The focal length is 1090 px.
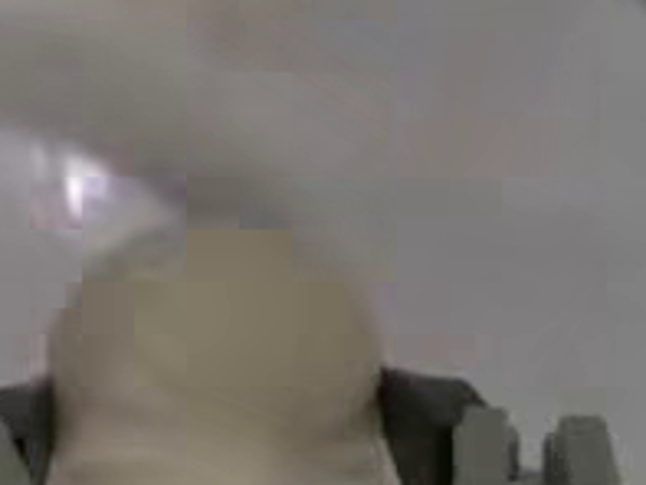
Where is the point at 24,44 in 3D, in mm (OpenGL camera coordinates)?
(-126, 84, -444)

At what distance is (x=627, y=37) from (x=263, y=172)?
185 mm

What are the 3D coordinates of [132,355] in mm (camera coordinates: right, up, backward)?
(-38, -22, -214)

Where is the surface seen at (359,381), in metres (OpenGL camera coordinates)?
(0.006, -0.028, -0.227)

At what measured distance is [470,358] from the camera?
49.2 cm

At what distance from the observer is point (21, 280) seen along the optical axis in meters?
0.43

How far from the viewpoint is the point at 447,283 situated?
1.610 feet

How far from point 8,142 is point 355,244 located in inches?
6.14

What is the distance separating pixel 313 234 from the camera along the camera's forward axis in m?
0.47

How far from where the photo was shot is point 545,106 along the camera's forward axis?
19.93 inches

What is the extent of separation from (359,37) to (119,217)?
5.33 inches

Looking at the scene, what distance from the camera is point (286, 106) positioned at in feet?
1.55

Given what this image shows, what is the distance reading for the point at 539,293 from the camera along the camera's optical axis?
0.50 m

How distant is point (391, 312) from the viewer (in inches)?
19.03

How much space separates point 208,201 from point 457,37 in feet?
0.45

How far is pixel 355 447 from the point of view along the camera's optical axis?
0.22 meters
